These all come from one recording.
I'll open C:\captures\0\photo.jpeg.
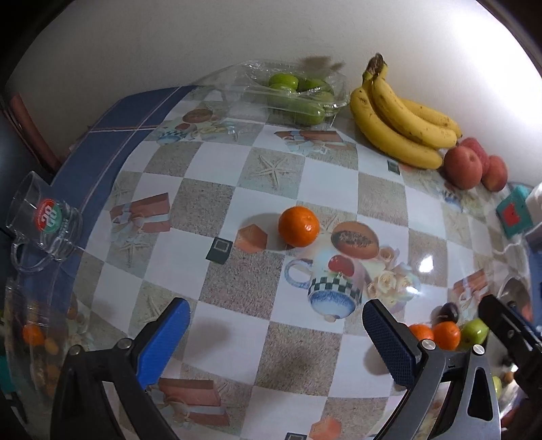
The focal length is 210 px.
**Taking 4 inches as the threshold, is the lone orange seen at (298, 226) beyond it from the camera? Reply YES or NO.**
YES

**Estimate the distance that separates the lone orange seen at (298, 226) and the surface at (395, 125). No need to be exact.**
Just about 8 inches.

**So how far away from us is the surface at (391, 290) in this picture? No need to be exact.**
Around 7 inches.

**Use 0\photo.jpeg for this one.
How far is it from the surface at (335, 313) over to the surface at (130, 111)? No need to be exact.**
approx 20 inches

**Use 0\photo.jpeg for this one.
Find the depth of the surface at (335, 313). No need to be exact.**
Its depth is about 7 inches.

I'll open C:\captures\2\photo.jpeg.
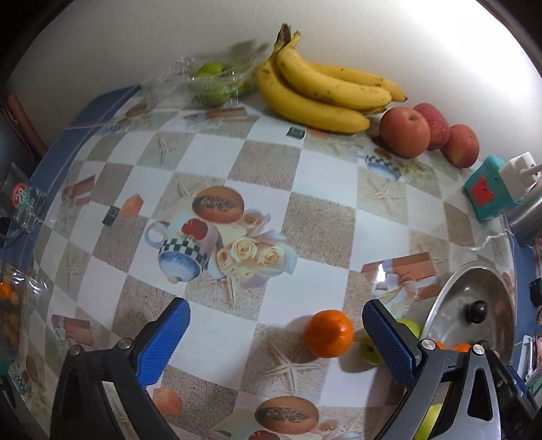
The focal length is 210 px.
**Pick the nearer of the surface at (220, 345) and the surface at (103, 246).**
The surface at (220, 345) is closest.

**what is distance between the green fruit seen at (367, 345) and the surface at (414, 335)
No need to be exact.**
Close to 3 inches.

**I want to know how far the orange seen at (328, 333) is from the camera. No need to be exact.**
Looks like 5 inches.

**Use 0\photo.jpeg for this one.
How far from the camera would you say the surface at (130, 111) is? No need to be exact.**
12 inches from the camera.

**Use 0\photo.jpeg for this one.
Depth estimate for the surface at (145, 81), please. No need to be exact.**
Close to 13 inches.

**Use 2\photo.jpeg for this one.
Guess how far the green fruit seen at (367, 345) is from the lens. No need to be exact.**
The depth is 5 inches.

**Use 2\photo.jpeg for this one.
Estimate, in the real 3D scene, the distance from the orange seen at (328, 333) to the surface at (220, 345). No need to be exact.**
My estimate is 3 inches.

